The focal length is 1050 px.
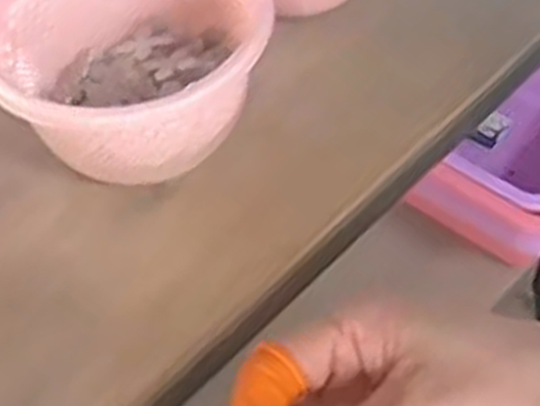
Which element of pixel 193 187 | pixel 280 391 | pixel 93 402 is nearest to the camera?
pixel 280 391

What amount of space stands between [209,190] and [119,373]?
0.113 m

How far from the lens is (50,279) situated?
54.7cm

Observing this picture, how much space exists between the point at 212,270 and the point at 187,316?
0.029m

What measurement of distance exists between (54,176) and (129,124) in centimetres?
9.0

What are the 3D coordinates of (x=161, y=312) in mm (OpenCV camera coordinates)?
(-54, 55, 534)

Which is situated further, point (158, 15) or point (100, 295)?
point (158, 15)

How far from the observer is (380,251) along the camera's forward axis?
105.2 cm

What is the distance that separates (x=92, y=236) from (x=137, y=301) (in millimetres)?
49

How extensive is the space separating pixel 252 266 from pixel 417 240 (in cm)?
51.4

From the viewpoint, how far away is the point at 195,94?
20.59 inches

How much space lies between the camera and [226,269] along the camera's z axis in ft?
1.789

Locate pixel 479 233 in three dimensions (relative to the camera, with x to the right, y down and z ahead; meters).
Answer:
(0.179, 0.026, 0.894)

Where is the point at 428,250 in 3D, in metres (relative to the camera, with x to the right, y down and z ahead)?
(0.156, 0.046, 1.031)

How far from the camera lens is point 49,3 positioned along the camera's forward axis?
588 millimetres

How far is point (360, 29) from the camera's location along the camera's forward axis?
691 millimetres

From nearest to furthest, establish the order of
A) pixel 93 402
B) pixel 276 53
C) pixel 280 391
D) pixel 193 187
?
1. pixel 280 391
2. pixel 93 402
3. pixel 193 187
4. pixel 276 53

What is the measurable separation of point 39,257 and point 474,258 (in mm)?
549

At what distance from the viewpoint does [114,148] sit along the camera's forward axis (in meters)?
0.523

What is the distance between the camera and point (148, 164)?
0.533 metres

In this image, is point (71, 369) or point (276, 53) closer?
point (71, 369)

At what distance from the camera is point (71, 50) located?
609 mm

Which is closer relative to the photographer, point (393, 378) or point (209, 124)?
point (393, 378)
